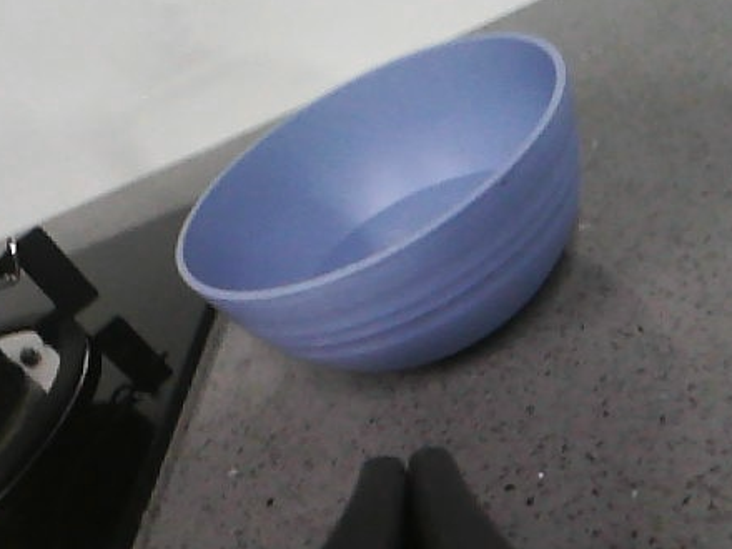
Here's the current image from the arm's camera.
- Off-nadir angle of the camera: 60 deg
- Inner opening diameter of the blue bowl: 14 centimeters
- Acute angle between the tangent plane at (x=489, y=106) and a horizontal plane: 74 deg
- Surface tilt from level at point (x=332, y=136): 78 deg
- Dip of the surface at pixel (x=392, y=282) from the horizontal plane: 79 deg
